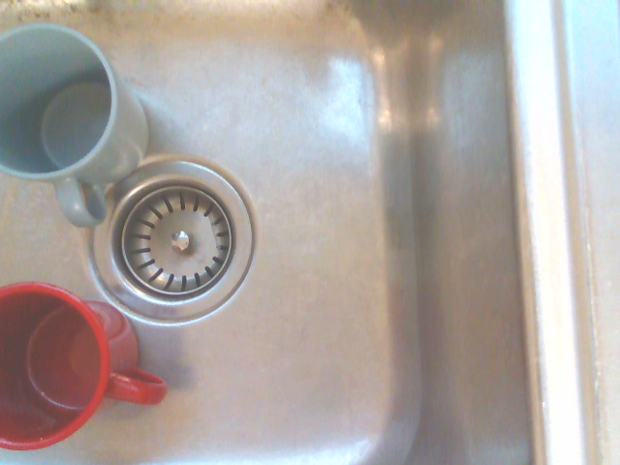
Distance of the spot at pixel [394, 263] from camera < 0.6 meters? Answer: Yes
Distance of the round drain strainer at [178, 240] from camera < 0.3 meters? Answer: No
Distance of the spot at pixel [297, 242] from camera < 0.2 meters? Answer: No
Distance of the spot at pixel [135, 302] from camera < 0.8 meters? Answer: Yes
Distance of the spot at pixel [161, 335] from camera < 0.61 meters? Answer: Yes
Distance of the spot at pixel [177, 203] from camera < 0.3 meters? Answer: No
